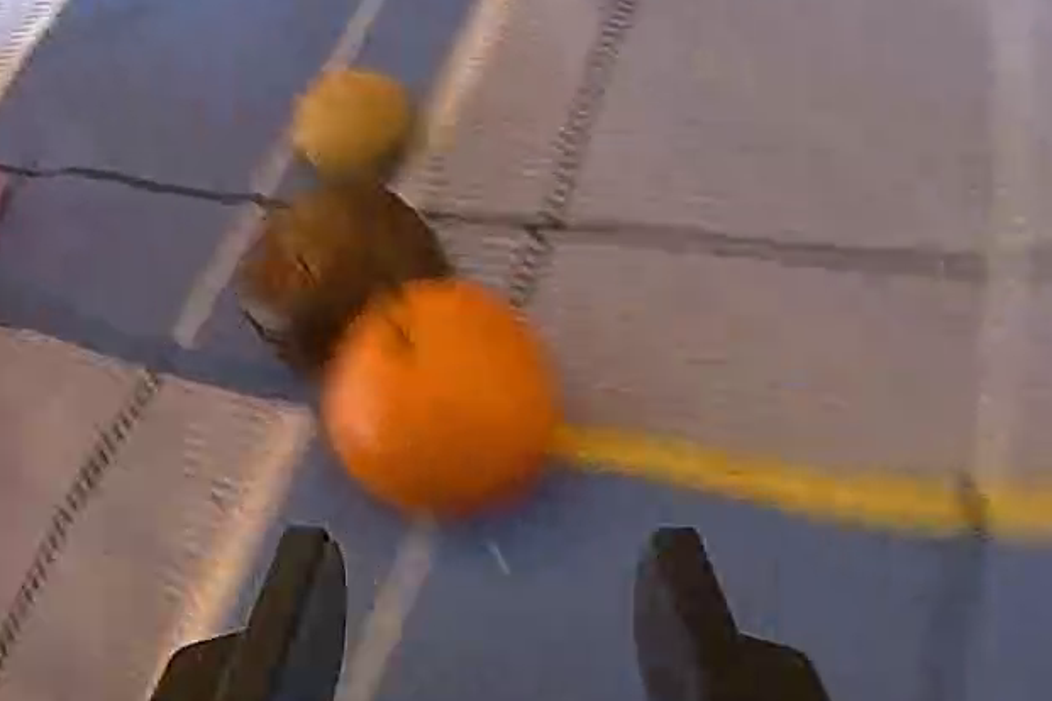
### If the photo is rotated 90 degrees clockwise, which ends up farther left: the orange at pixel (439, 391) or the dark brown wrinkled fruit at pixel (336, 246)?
the orange

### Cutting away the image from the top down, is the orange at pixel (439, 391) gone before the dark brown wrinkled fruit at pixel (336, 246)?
no

